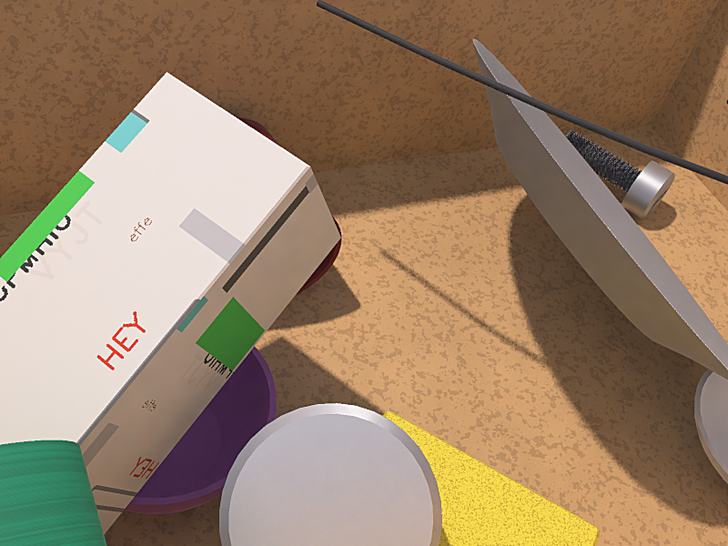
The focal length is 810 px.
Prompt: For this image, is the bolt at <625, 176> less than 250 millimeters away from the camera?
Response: no

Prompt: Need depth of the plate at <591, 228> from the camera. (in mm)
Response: 344 millimeters

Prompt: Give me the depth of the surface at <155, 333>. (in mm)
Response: 276 millimeters

